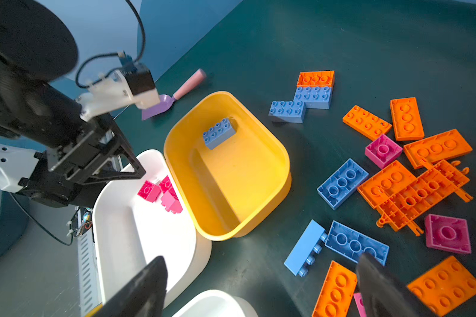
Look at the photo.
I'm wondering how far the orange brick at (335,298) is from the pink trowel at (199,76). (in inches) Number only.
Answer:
20.0
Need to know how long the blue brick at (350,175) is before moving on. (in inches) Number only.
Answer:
2.6
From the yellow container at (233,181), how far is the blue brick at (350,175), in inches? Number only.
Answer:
7.7
